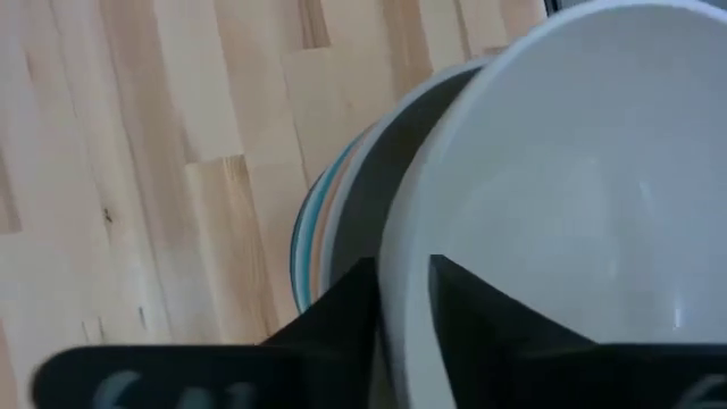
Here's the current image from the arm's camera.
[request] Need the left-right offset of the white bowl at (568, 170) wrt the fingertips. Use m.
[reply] Best guess: 0.069 m right.
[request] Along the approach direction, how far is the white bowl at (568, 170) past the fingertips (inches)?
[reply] Approximately 1.7 in.
